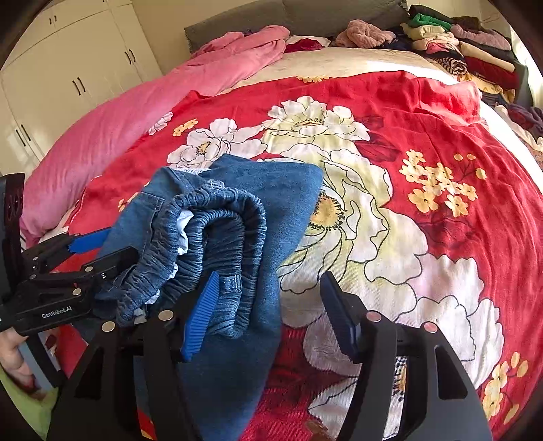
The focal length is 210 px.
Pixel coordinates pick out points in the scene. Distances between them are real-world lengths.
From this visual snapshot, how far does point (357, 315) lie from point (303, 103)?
0.31m

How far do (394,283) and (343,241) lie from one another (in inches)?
1.90

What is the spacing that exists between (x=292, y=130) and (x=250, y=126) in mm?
71

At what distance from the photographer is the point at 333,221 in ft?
0.51

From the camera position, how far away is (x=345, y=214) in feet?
0.52

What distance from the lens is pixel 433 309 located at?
3.45 inches

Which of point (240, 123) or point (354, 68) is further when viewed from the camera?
point (354, 68)

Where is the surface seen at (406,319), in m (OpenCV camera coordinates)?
(0.078, 0.055, 0.091)

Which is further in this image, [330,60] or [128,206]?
[330,60]

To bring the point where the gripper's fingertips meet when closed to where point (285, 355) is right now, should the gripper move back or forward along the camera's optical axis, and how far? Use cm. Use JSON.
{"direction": "back", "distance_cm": 3.0}

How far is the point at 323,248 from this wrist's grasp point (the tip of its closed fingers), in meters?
0.04

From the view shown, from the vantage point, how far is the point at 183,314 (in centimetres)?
7.2

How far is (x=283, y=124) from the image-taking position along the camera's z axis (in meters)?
0.26

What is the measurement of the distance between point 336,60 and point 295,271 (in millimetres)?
916

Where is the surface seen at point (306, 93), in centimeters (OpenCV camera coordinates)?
(6.1, -21.3, 29.1)

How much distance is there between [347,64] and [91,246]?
873mm

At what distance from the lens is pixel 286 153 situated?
0.22 meters

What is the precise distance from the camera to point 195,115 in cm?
42.9

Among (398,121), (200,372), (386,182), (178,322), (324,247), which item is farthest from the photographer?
(398,121)

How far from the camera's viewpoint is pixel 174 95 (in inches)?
19.48

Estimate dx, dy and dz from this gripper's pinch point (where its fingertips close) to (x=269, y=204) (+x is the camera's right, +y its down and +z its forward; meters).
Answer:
(-0.001, -0.050, 0.017)

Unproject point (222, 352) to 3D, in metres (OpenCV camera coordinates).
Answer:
(-0.027, 0.073, 0.100)

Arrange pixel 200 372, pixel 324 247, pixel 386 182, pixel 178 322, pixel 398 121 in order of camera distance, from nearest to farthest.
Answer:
pixel 178 322 → pixel 200 372 → pixel 324 247 → pixel 386 182 → pixel 398 121

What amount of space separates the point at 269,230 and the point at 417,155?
0.20 meters

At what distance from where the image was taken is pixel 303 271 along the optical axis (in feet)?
0.44

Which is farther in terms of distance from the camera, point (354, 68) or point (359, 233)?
point (354, 68)

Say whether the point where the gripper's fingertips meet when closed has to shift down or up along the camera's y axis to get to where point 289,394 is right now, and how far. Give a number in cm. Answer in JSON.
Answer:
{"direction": "down", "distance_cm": 5.6}
